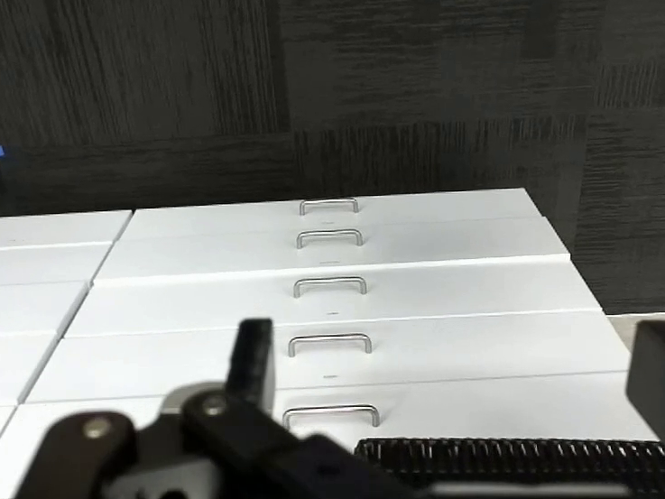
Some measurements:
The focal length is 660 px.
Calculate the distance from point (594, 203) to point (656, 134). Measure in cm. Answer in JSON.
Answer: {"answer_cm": 18.1}
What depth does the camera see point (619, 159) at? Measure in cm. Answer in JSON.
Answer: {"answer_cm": 138.9}
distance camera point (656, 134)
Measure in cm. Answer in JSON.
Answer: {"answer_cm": 136.6}
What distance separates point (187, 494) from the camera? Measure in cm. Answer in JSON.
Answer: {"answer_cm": 11.2}
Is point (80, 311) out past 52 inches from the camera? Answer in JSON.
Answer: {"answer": false}
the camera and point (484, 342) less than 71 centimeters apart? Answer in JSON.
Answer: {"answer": false}
